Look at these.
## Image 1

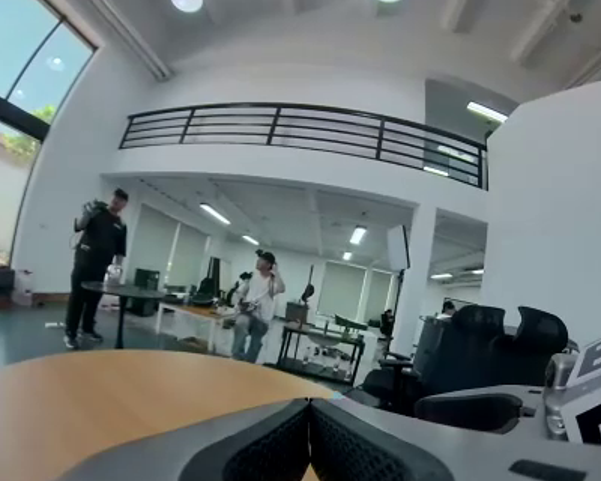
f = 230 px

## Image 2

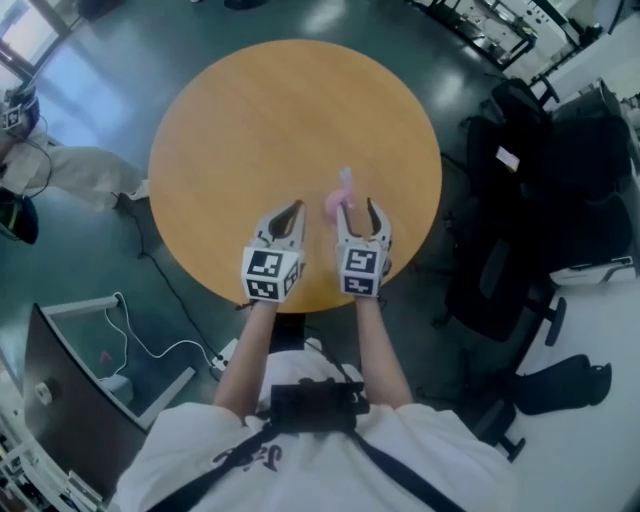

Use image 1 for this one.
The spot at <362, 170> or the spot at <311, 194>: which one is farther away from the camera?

The spot at <311, 194>

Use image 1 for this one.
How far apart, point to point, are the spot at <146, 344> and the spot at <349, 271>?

4.73 m

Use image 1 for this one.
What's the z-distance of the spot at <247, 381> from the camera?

0.53 m

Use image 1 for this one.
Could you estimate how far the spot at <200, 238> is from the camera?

5.93 m

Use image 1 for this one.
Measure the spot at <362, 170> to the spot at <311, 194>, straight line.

0.83 m

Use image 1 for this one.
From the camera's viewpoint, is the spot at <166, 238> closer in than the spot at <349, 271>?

Yes

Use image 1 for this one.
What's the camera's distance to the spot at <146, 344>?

2.22 m

